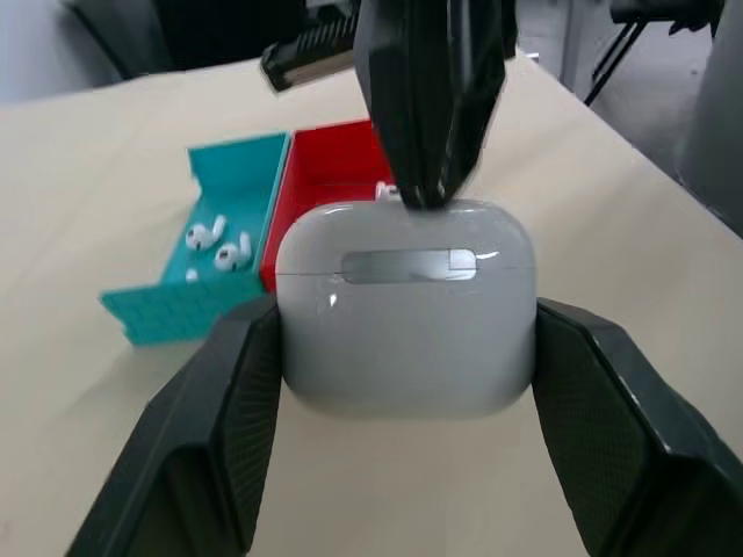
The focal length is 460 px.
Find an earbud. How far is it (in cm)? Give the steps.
Pixel: (230, 258)
Edge pixels: (216, 266), (248, 245)
Apparent size = √((248 − 216)² + (266 − 245)²) = 38 px
True size ≈ 2.4 cm
Distance from the camera = focal length × true size / apparent size = 460 × 2.4 / 38 = 29.1 cm
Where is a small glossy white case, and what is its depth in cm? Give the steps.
Pixel: (409, 306)
Edge pixels: (280, 310), (535, 307)
Apparent size = √((535 − 280)² + (310 − 307)²) = 255 px
True size ≈ 4.9 cm
Distance from the camera = focal length × true size / apparent size = 460 × 4.9 / 255 = 8.8 cm
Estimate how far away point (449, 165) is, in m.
0.095
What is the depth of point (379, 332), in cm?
8.5
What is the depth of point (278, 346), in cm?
9.0
